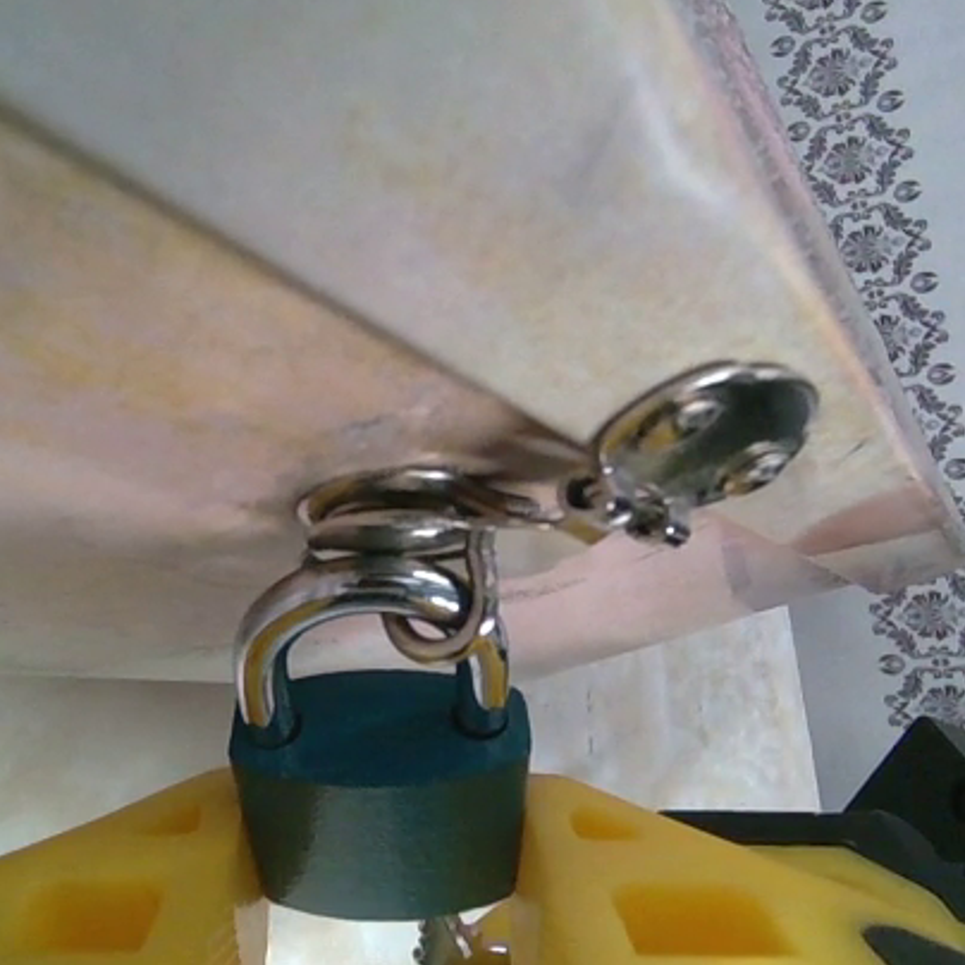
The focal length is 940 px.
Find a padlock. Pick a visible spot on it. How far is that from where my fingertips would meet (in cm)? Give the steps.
Where the fingertips would meet: pixel (388, 828), depth: about 9.4 cm
Padlock: pixel (383, 777), depth: about 7.8 cm
Forward = object depth - fingertip depth = 7.8 - 9.4 = -1.6 cm
Right of the fingertips: about -0.1 cm
Down from the fingertips: about -1.0 cm
Straight-line distance = sqrt(forward^2 + right^2 + down^2) = sqrt((-1.6)^2 + (-0.1)^2 + (-1.0)^2) = 1.9 cm
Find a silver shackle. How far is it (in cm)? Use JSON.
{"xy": [392, 586], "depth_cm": 7.5}
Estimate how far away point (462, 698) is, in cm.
8.3
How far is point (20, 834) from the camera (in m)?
0.14
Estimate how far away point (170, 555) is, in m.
0.09
